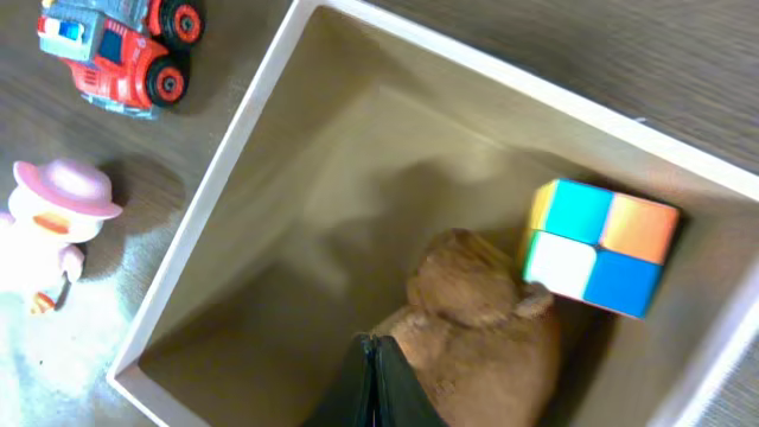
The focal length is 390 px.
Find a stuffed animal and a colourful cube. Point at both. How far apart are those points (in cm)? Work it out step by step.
Stuffed animal: pixel (472, 330), depth ~ 16.1 cm
Colourful cube: pixel (599, 233), depth ~ 16.7 cm
Offset across the image ~ 7.0 cm
Depth offset = 16.7 - 16.1 = 0.6 cm
Total distance = sqrt(offset across the image**2 + depth offset**2) = sqrt(7.0**2 + 0.6**2) = 7.0 cm
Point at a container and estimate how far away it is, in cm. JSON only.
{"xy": [399, 138], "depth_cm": 24.2}
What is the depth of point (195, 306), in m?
0.192
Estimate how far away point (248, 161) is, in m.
0.169
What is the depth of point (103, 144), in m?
0.295
